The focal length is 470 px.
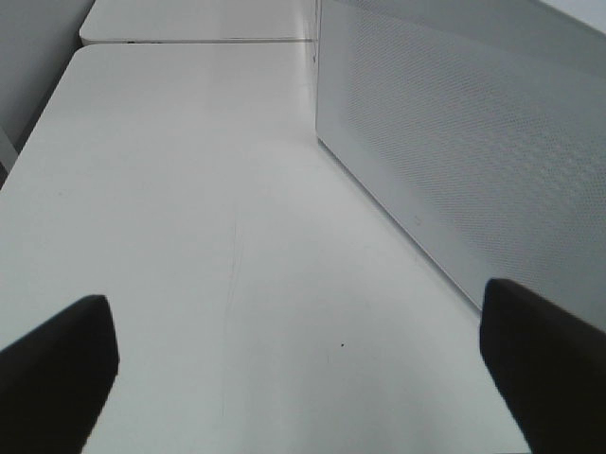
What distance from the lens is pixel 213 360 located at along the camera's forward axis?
0.375m

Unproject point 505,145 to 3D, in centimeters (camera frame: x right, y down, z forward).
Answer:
(13.2, -4.0, 30.5)

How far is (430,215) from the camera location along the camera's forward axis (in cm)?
40.9

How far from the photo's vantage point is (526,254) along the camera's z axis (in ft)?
1.064

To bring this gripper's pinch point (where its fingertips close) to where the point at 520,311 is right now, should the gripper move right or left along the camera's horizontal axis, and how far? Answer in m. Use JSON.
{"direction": "right", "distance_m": 0.048}

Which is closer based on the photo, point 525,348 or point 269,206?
point 525,348

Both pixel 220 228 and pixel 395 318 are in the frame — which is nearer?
pixel 395 318

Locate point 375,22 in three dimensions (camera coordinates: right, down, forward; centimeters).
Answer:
(5.9, -14.6, 37.3)

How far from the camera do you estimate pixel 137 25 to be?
724 mm

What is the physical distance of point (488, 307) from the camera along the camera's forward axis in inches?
4.64

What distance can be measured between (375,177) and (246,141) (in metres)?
0.169

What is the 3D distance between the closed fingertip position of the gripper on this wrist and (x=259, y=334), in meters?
0.282

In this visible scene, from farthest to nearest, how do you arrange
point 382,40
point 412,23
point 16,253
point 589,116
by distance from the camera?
point 16,253 → point 382,40 → point 412,23 → point 589,116

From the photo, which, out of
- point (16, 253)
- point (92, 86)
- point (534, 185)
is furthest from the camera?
point (92, 86)

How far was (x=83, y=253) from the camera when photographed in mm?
445

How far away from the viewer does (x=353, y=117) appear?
1.501ft

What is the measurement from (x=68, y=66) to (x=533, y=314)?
2.303ft

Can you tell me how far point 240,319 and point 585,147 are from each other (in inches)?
11.09

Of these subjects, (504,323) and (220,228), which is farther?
(220,228)

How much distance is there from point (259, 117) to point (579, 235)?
389 mm

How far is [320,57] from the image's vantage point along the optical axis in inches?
18.46

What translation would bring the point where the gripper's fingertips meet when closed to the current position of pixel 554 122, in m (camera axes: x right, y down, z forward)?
(0.143, -0.079, 0.146)

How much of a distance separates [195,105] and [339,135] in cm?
20.7

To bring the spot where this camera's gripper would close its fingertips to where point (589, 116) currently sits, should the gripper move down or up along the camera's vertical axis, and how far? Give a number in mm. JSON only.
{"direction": "up", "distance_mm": 79}

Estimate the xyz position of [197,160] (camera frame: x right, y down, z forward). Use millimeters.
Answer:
(-117, -52, 528)

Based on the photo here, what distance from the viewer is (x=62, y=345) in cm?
9.6

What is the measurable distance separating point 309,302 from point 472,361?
0.139m
